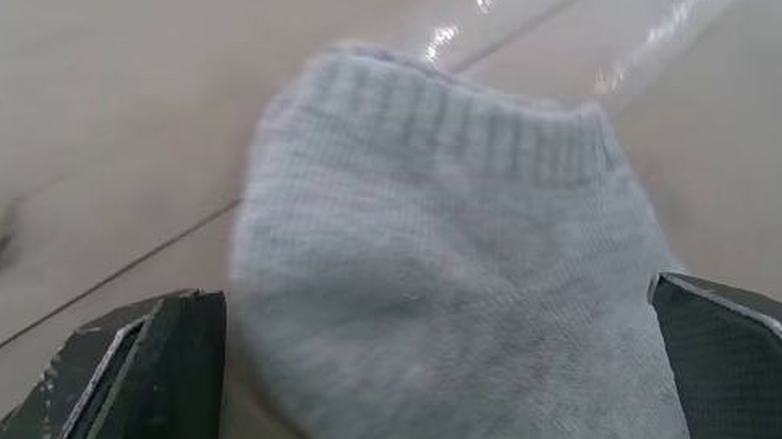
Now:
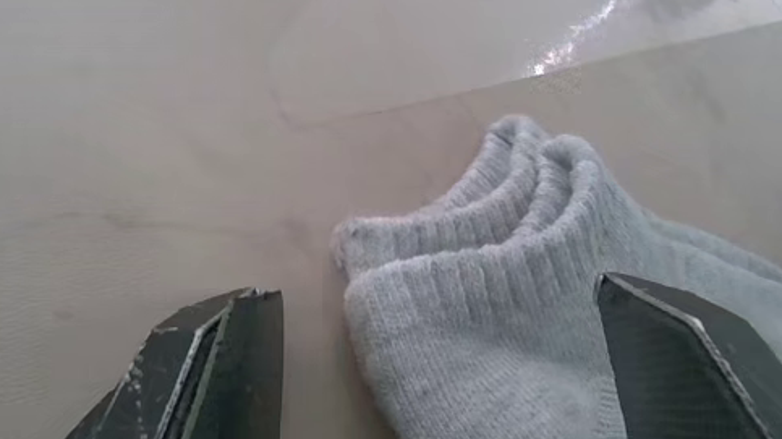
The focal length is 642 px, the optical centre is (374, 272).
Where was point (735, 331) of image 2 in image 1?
on the gripper
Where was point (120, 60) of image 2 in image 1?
out of view
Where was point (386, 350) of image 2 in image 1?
moved
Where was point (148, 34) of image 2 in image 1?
out of view
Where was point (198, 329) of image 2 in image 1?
on the gripper
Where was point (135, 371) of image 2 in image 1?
on the gripper
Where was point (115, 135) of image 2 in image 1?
out of view
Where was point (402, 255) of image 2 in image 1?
moved
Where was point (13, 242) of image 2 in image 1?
out of view
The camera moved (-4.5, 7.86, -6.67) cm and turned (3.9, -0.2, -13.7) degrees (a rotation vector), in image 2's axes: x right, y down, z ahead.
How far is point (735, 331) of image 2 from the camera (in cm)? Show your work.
Same point in image 1: it moves with the camera, so can't triangulate
Depth by eye ≈ 7.3 cm
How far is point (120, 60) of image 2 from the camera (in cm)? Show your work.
Same point in image 1: out of view, so can't triangulate
Depth by eye ≈ 11.4 cm
